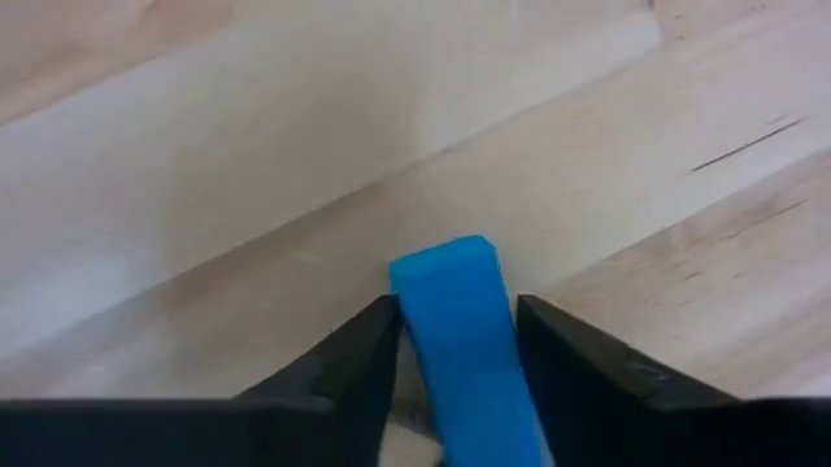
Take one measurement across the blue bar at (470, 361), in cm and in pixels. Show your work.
True size: about 2.1 cm
Edges: (422, 374), (516, 349)
Size in pixels = sqrt((516 - 422)^2 + (374 - 349)^2) = 97 px
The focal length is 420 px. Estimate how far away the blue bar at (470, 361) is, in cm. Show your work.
Distance from the camera = focal length * true size / size in pixels = 420 * 2.1 / 97 = 9.1 cm
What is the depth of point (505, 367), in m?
0.090
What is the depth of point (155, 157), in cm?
8.5
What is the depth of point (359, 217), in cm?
9.3
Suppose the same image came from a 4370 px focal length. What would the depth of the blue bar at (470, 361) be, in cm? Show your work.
Distance from the camera = focal length * true size / size in pixels = 4370 * 2.1 / 97 = 94.6 cm
